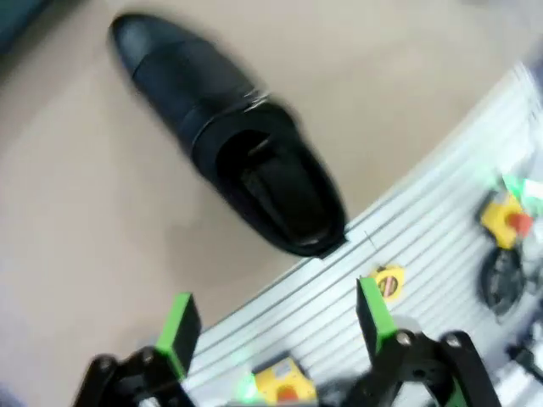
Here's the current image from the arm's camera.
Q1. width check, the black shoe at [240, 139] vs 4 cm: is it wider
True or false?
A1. true

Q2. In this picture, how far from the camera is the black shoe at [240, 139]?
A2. around 19.2 cm

